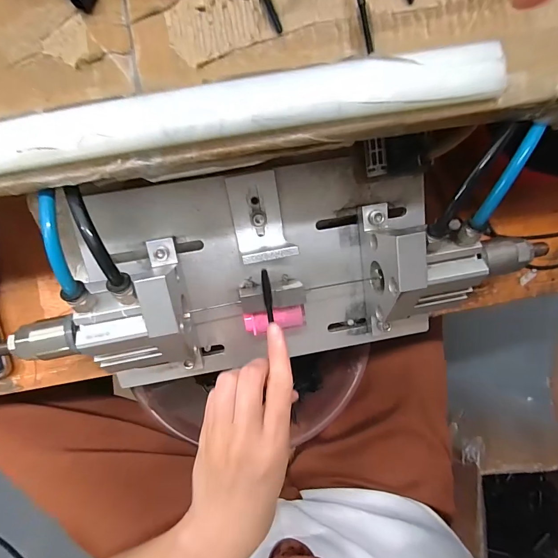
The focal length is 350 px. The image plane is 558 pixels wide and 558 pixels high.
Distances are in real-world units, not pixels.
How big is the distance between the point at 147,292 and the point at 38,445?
0.30 meters

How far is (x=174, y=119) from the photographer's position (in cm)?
17.8

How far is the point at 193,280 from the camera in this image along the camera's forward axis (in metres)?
0.28

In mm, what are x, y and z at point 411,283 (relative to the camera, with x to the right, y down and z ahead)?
(87, 4, 231)

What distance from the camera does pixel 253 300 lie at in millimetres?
263

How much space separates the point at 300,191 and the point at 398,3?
12.3 centimetres

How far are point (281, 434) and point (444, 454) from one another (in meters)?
0.34

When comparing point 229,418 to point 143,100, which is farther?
point 229,418

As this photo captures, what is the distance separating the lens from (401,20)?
0.20m

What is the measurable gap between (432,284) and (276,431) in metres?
0.14

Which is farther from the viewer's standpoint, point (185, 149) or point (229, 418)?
point (229, 418)

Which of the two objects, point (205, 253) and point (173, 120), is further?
point (205, 253)

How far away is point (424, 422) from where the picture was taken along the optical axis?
0.44 m

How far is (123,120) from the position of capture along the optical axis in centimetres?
17.6

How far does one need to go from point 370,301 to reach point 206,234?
0.15 meters

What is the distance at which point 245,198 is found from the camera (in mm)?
268

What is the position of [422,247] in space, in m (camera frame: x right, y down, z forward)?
(0.093, -0.019, 0.229)

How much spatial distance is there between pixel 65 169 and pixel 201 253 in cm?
11.1

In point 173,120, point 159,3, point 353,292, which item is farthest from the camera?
point 353,292

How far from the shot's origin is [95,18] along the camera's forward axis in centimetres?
19.7

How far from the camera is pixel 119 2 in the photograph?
19.9 cm

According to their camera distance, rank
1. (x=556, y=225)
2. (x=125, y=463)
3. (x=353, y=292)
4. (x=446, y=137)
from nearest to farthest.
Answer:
(x=446, y=137)
(x=353, y=292)
(x=556, y=225)
(x=125, y=463)

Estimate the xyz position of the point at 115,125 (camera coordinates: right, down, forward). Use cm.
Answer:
(-8.1, -7.5, 17.5)
